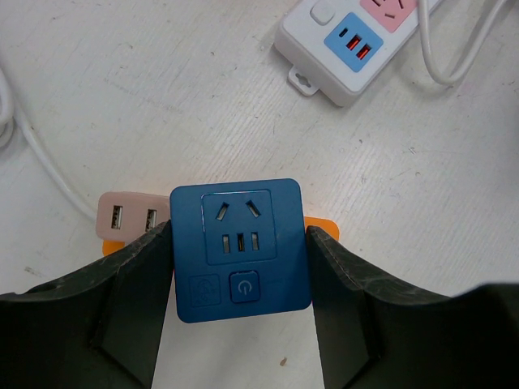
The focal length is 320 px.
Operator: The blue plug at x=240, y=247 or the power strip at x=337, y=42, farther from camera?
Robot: Measured from the camera, the farther of the blue plug at x=240, y=247 and the power strip at x=337, y=42 is the power strip.
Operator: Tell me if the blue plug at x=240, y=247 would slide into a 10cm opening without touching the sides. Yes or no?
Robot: Yes
